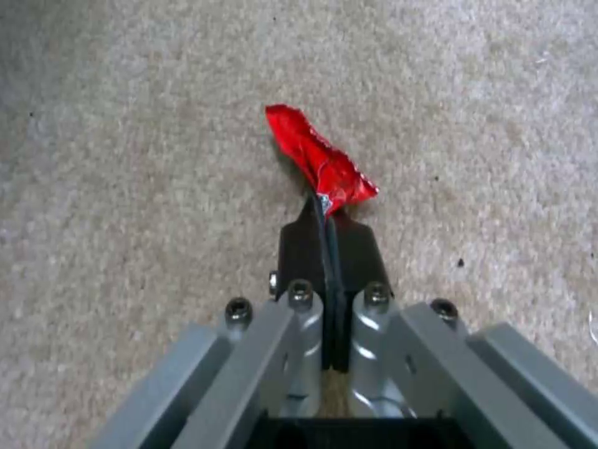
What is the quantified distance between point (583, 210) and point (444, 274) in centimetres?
7.0

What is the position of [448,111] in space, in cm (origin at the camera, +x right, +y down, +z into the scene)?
(7.0, -4.0, 14.2)

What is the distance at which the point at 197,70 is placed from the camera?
0.14 metres

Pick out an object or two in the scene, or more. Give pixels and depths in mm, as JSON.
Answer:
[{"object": "red wrapper", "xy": [318, 159], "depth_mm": 124}]

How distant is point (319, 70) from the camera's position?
145 mm

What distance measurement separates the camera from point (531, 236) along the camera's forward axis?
0.13 m

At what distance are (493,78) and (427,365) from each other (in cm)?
13.0

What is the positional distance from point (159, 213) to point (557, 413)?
129 millimetres

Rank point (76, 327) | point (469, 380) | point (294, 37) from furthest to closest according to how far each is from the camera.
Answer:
point (294, 37), point (76, 327), point (469, 380)

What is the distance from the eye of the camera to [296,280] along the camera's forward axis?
0.09 metres

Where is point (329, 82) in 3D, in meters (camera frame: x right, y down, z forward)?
(0.014, -0.051, 0.144)

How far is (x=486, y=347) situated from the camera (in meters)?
0.07

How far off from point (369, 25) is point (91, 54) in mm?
135

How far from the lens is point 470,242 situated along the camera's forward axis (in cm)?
12.5

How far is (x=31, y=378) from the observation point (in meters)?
0.10

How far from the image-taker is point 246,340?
74mm

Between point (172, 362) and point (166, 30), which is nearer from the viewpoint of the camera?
point (172, 362)
